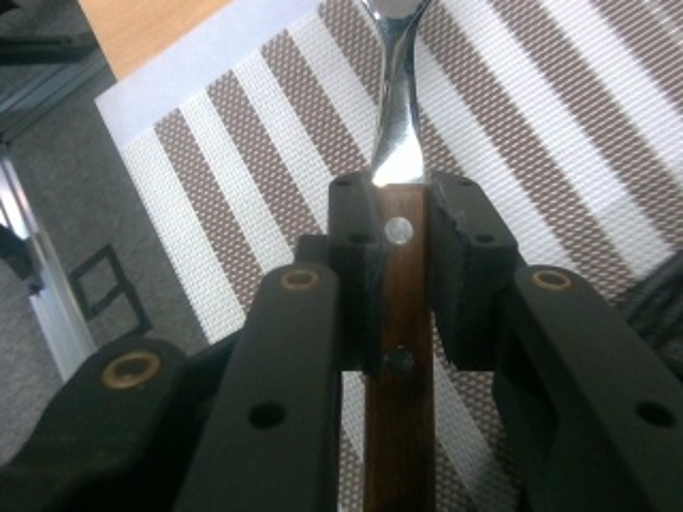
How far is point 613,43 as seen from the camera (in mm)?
128

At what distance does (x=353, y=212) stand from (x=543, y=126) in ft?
0.238

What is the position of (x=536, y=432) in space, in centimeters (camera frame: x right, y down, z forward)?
(3.1, 2.8, 7.1)

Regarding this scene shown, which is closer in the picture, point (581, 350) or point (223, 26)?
point (581, 350)

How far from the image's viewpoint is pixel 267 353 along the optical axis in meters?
0.064

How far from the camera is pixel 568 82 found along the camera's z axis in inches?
5.12

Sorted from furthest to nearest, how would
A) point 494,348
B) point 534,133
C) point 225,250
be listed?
point 225,250 > point 534,133 > point 494,348

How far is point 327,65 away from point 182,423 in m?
0.122

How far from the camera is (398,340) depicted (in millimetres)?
99

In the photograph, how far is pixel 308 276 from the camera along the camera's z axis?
81 mm

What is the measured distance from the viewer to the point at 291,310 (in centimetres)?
7.2

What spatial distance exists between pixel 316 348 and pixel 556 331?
3.4cm

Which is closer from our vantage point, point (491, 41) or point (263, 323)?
point (263, 323)

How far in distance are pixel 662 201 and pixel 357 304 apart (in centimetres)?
9.4

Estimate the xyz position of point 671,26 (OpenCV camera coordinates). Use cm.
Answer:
(9.3, -6.5, 12.4)

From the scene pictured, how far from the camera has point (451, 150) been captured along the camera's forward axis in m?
0.137

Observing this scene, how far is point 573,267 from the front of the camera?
12.4 cm

